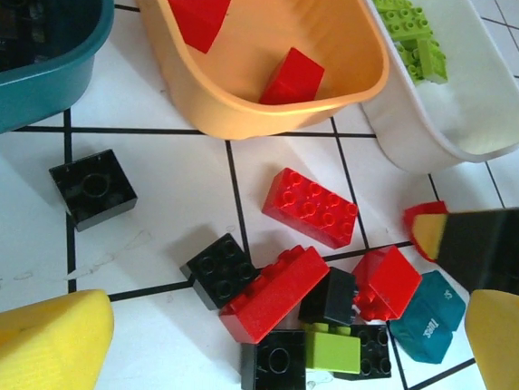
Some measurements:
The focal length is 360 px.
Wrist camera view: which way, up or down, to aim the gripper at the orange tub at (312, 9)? Up.
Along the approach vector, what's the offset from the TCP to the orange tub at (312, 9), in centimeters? About 27.9 cm.
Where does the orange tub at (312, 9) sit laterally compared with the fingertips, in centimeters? 2.3 cm to the right.
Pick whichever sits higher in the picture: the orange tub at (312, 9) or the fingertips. The orange tub at (312, 9).
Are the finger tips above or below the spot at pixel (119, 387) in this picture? Above.
